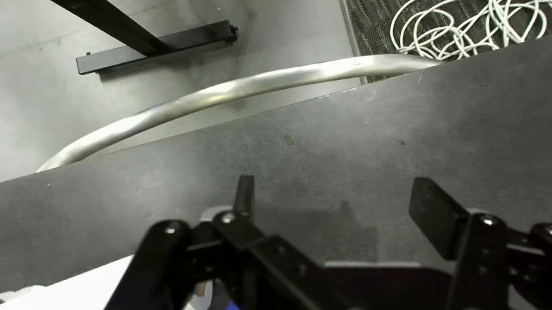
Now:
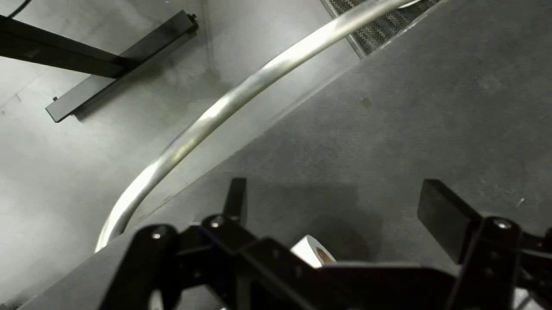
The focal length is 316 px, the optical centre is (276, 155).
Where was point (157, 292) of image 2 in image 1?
on the gripper
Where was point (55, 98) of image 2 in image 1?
[88, 53]
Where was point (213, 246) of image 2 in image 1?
on the gripper
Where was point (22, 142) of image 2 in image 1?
[45, 80]
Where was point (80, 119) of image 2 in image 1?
[102, 80]
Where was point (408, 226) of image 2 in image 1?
hidden
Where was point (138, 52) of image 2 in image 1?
[175, 41]
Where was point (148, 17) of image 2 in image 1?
[197, 15]
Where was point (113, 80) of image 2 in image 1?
[143, 56]
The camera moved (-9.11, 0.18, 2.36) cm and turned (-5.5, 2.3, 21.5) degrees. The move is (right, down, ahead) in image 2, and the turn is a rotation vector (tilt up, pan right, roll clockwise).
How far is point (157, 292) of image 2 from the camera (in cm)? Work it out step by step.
Match in image 1: it moves with the camera, so can't triangulate
Estimated depth ≈ 8.2 cm
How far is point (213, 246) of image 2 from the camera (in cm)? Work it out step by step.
Match in image 1: it moves with the camera, so can't triangulate
Estimated depth ≈ 10.3 cm
